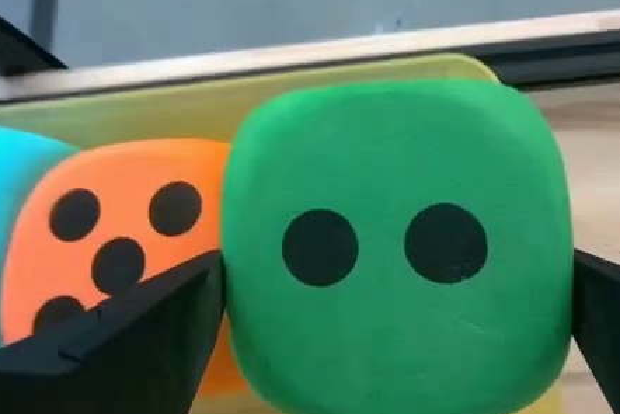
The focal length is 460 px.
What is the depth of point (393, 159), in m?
0.096
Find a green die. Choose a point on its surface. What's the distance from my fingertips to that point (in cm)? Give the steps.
Where the fingertips would meet: at (395, 265), depth ≈ 11.0 cm
Green die: at (397, 246), depth ≈ 9.5 cm
Ahead = object depth − fingertip depth = 9.5 − 11.0 = -1.5 cm
Right of the fingertips ≈ -0.1 cm
Down from the fingertips ≈ -0.6 cm
Total distance = √(ahead² + right² + down²) = √((-1.5)² + (-0.1)² + (-0.6)²) = 1.6 cm
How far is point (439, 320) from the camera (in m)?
0.095
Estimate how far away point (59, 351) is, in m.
0.060
